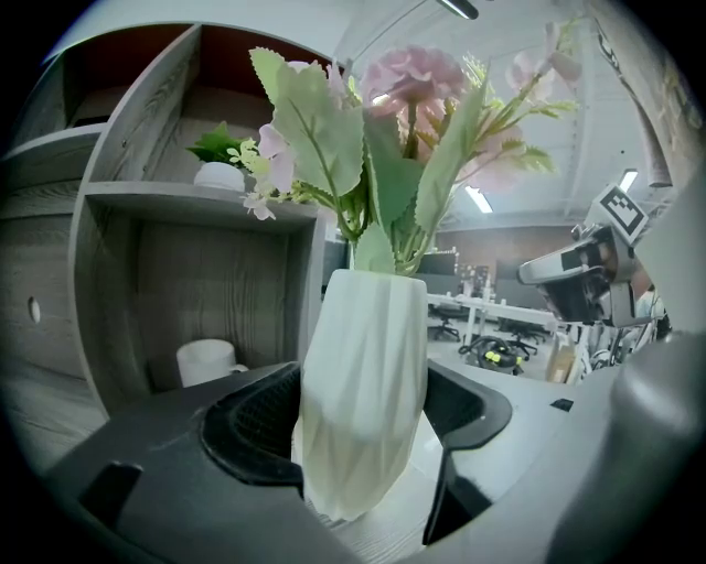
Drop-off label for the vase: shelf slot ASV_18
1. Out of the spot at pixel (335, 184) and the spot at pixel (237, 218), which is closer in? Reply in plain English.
The nearer one is the spot at pixel (335, 184).
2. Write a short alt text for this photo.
A fisheye view of pink flowers in a pleated white vase between black gripper jaws, with wooden shelves and an office behind.
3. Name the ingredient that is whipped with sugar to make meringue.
Egg whites
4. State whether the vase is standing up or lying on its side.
Standing upright
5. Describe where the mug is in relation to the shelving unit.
The mug is inside a lower compartment of the shelving unit.
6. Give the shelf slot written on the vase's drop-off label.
ASV_18
